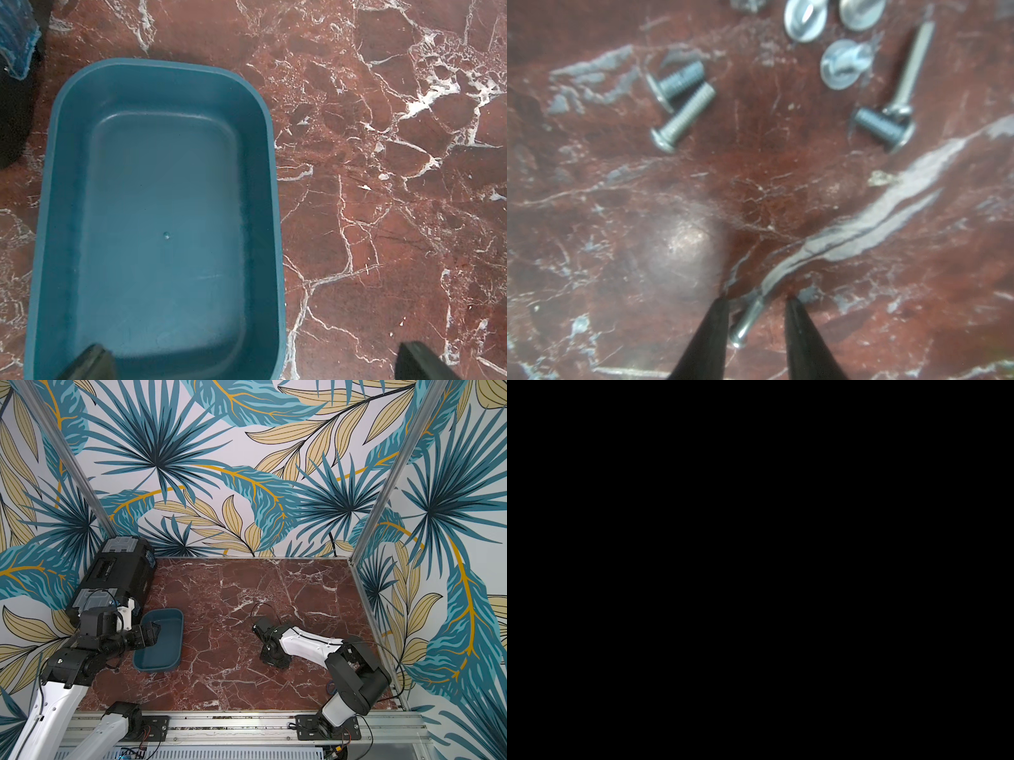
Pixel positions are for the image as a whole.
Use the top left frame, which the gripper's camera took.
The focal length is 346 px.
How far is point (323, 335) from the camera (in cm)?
32.0
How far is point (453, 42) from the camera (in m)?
0.47
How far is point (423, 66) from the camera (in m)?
0.44
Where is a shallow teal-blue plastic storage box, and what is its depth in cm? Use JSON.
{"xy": [157, 227], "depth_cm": 30.0}
